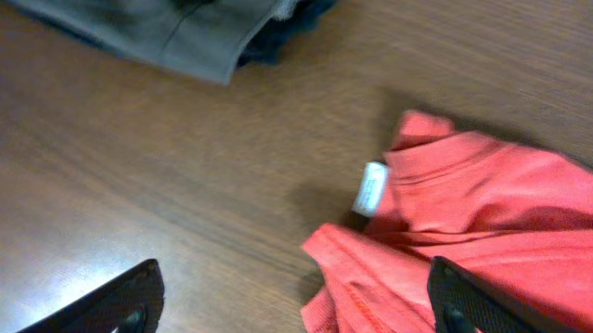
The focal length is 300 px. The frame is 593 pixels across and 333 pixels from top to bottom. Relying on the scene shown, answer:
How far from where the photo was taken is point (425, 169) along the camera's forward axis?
0.168 meters

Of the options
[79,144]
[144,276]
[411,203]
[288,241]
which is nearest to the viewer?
[144,276]

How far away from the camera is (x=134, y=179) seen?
21.7cm

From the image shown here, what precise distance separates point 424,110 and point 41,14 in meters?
0.244

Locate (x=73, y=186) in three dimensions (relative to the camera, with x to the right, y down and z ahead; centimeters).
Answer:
(-16.6, 1.5, 22.3)

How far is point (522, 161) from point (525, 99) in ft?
0.159

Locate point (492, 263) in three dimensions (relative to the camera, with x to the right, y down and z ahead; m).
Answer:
(0.110, 0.055, 0.167)

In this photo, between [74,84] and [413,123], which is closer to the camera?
[413,123]

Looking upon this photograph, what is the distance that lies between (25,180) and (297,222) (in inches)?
8.34

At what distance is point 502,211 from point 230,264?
171 millimetres

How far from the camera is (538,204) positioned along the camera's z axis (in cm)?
16.8

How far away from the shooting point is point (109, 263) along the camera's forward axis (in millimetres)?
216

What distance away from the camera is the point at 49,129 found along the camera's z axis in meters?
0.229

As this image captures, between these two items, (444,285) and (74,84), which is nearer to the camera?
(444,285)

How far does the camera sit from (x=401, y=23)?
0.648 ft

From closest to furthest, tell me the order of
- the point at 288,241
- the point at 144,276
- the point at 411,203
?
1. the point at 144,276
2. the point at 411,203
3. the point at 288,241

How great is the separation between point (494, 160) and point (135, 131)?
233mm

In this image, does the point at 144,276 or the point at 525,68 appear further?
the point at 525,68

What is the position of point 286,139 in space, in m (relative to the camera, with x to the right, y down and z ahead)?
(-0.007, -0.018, 0.204)

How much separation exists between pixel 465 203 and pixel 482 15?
123 mm

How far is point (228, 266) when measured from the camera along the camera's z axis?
0.205m

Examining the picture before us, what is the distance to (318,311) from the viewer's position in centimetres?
18.5

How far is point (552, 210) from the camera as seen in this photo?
168mm
